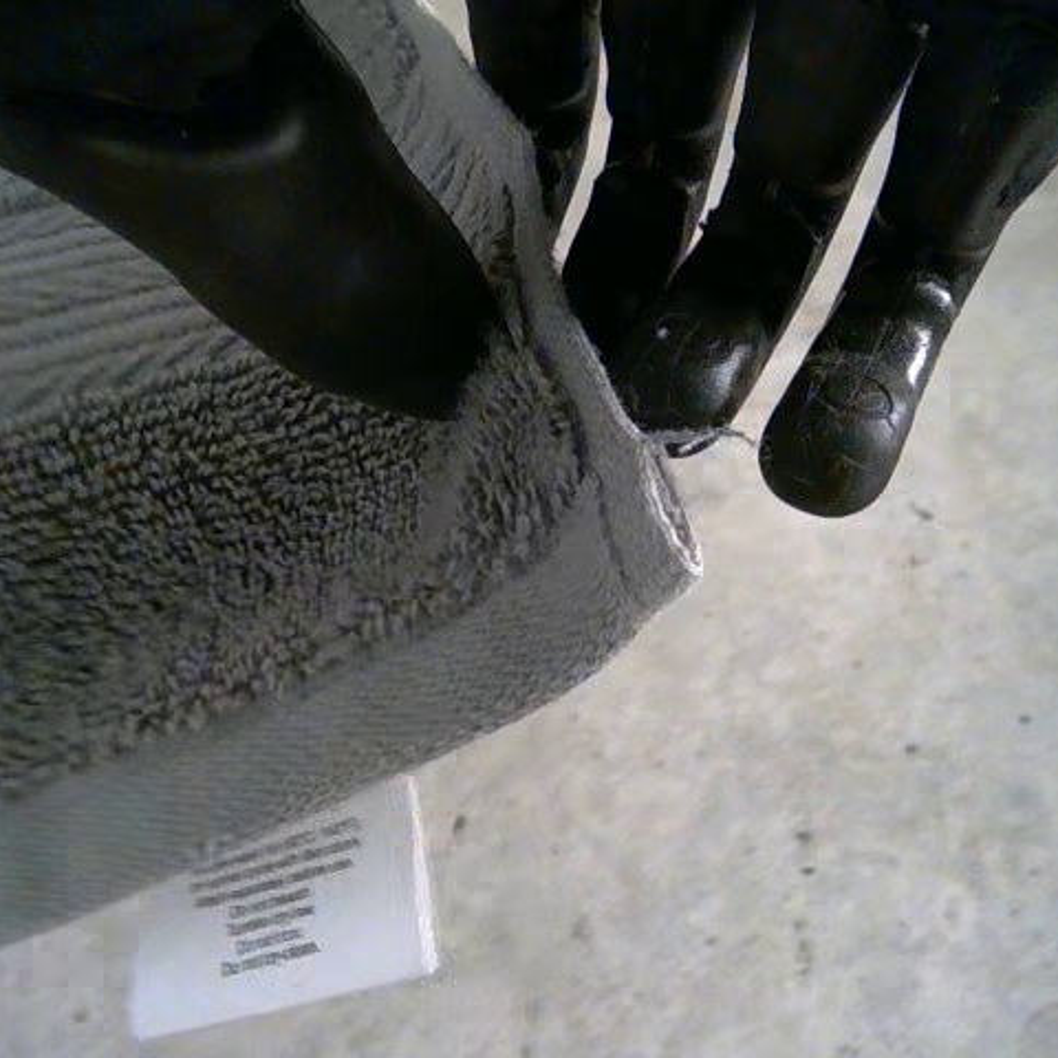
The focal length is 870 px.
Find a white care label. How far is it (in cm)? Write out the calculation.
Location: (287, 909)
Opposite edges: (137, 940), (427, 873)
Size in the image = sqrt((427 - 137)^2 + (940 - 873)^2) = 298 px
Real size ≈ 16.5 cm
Distance from the camera = focal length * real size / size in the image = 870 * 16.5 / 298 = 48.2 cm
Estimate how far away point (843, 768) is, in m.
0.669
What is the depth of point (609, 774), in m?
0.607
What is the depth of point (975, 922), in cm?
66.4
